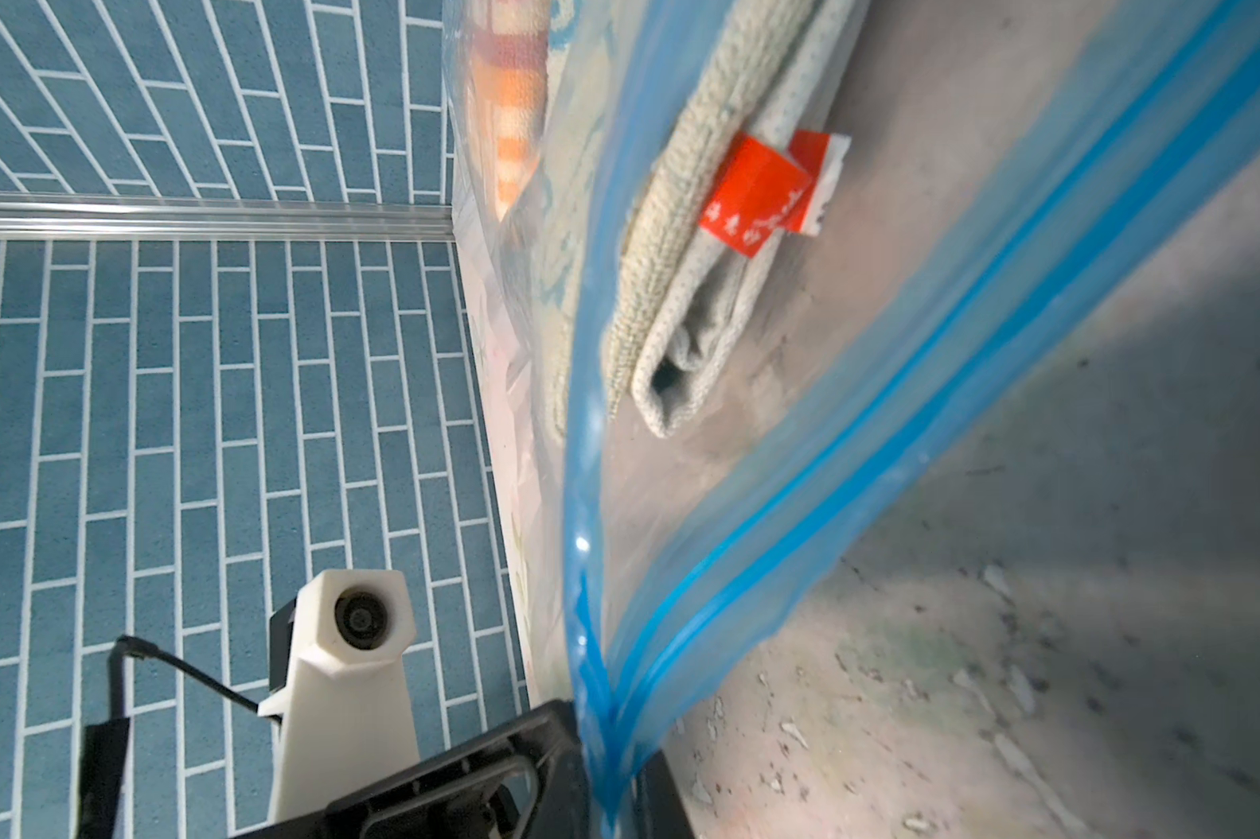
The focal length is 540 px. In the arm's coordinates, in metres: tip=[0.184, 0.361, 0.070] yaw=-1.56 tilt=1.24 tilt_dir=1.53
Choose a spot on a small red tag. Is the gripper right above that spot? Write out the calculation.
Small red tag: at (760, 189)
Where the gripper would land: (874, 681)
Gap right in the image ≈ -0.022 m
Gap up in the image ≈ 0.087 m
Image right, in the arm's axes = (cos(yaw), sin(yaw)) = (cos(-1.56), sin(-1.56)) = (0.011, -1.000)
Image up, in the arm's axes = (-sin(yaw), cos(yaw)) = (1.000, 0.011)
Move = gap right * image right + gap up * image up = -0.022 * (0.011, -1.000) + 0.087 * (1.000, 0.011) = (0.087, 0.023) m
New position = tip + move = (0.184, 0.361) + (0.087, 0.023) = (0.271, 0.384) m
Length of the move = sqrt(0.087^2 + 0.023^2) = 0.090 m
Lined up (within 0.02 m)? 0.090 >= 0.02, so no
